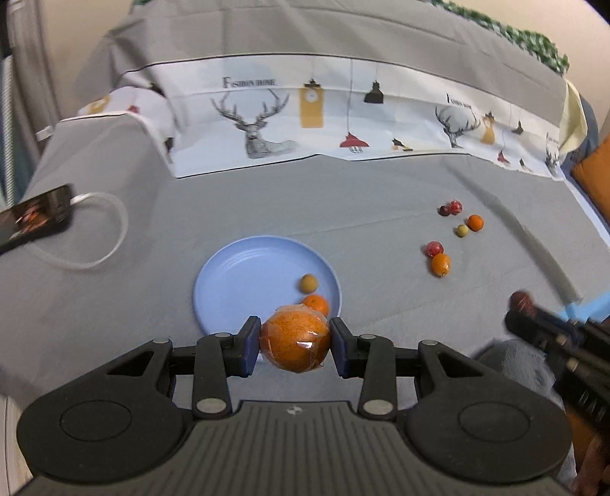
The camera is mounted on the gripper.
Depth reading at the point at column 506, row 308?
Roughly 40 cm from the viewpoint.
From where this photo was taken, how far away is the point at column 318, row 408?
The depth is 6 cm.
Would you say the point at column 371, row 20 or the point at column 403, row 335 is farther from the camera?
Farther: the point at column 371, row 20
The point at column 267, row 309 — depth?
The camera is 37 cm from the point at column 267, row 309.
